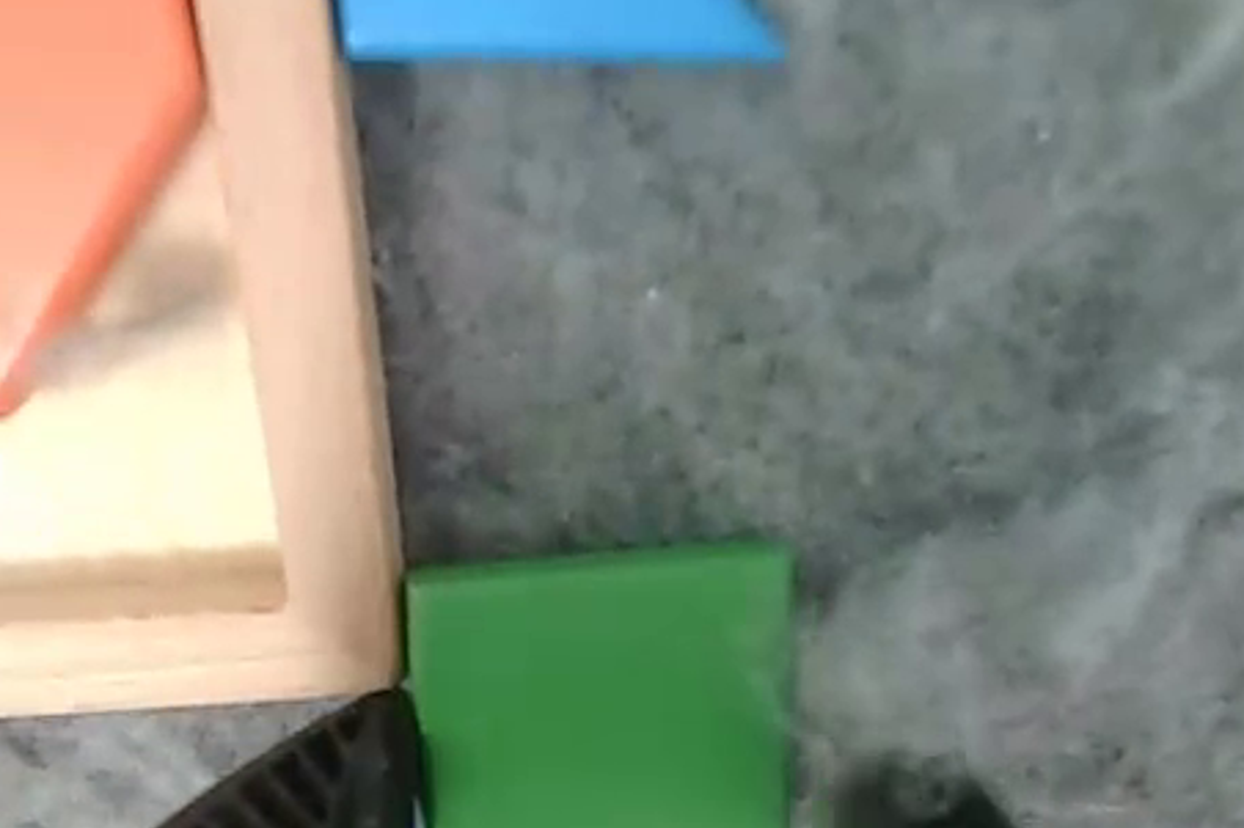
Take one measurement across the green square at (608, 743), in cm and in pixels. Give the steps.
Physical size ~ 3.5 cm
Endpoints: (428, 759), (787, 728)
Size in the image = sqrt((787 - 428)**2 + (759 - 728)**2) = 360 px
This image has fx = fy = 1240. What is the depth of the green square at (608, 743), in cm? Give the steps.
Depth = focal length * physical size / size in the image = 1240 * 3.5 / 360 = 12.1 cm
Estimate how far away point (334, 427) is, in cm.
11.1
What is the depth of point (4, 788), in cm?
13.6
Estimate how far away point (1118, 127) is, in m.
0.105
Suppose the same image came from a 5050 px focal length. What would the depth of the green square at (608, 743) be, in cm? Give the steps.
Depth = focal length * physical size / size in the image = 5050 * 3.5 / 360 = 49.1 cm
